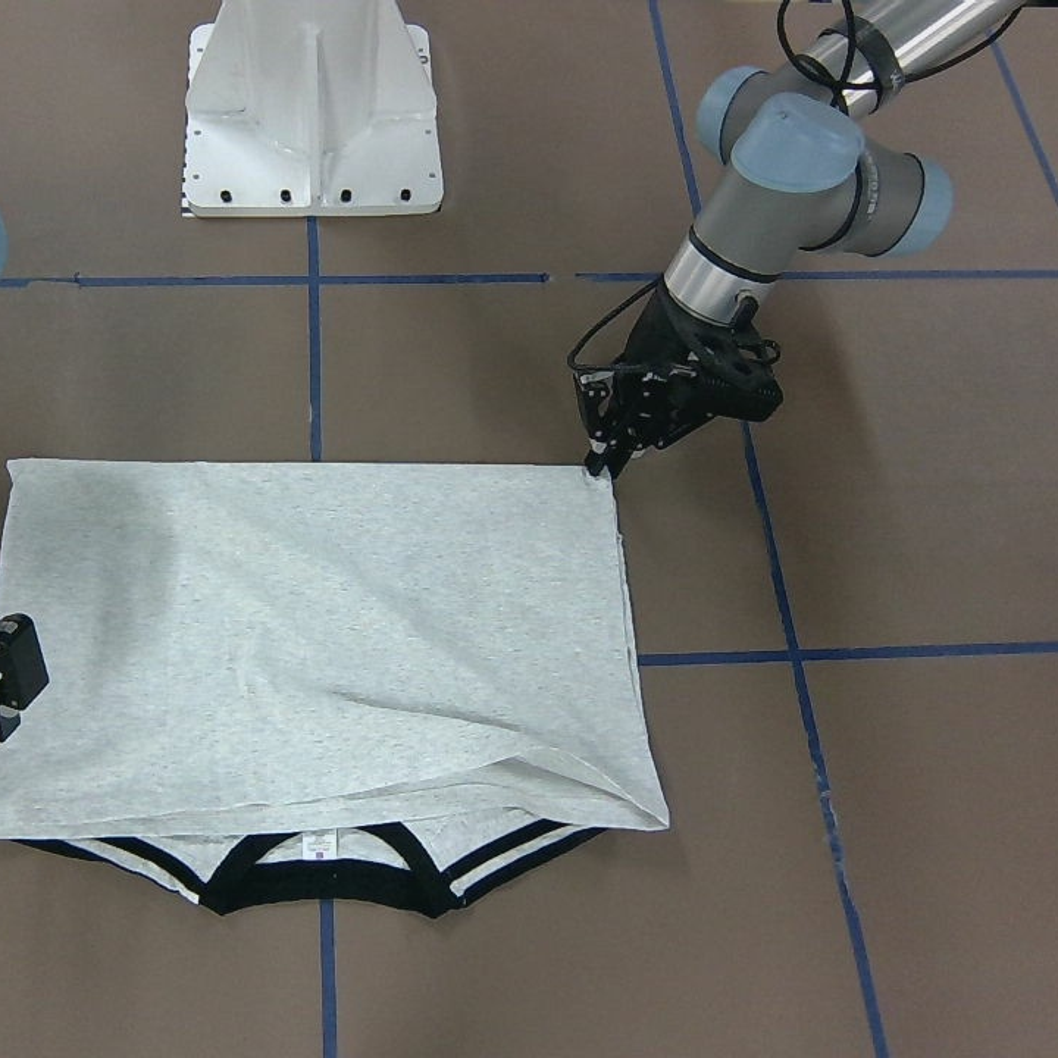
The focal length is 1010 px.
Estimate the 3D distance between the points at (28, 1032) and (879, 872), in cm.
64.4
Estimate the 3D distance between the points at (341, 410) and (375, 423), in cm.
3.4
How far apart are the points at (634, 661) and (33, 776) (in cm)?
48.5
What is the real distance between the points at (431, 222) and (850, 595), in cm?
53.5
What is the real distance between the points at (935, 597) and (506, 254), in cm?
51.1
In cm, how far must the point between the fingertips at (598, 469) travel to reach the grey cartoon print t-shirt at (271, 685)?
34.9
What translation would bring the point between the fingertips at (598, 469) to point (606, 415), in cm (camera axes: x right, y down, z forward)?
-0.5, -4.2, -5.6
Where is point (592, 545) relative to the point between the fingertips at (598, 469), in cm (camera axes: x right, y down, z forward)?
-1.3, 6.8, -3.9
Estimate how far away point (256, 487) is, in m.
0.889
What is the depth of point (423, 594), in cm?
85.6
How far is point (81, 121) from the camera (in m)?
1.075
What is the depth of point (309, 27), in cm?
90.6
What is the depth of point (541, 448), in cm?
93.3
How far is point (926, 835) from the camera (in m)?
0.801
